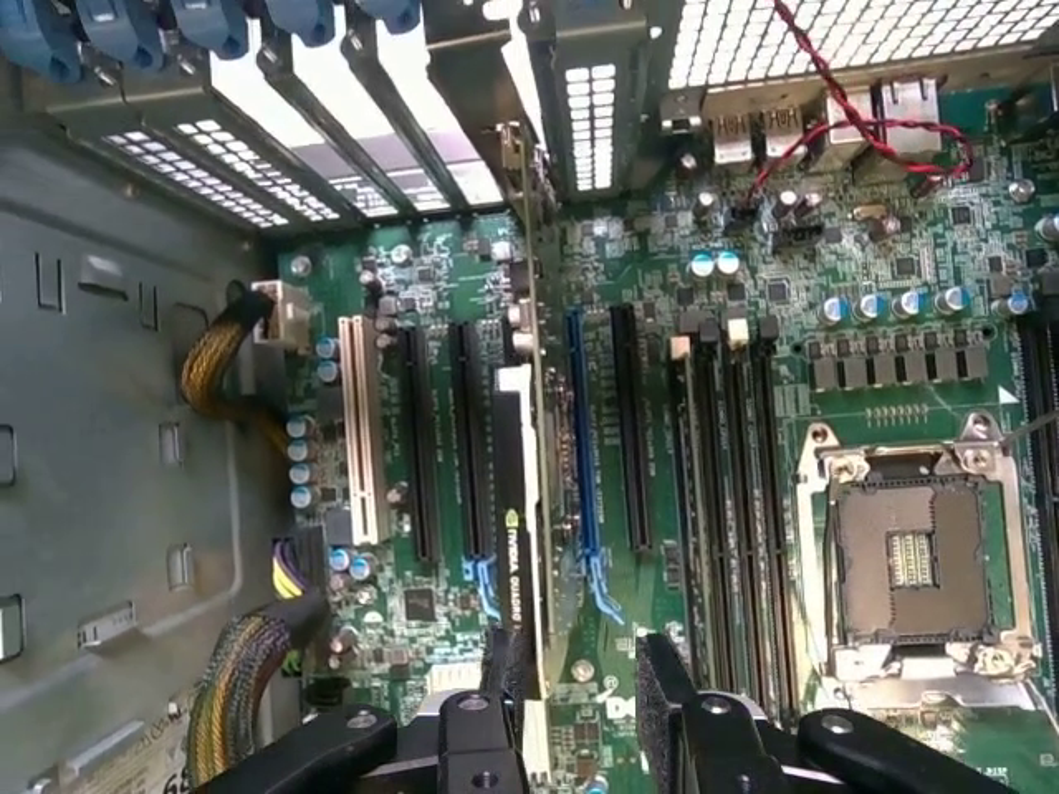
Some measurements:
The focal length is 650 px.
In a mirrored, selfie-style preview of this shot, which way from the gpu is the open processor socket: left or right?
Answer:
left
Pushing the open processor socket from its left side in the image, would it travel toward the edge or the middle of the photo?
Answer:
the edge
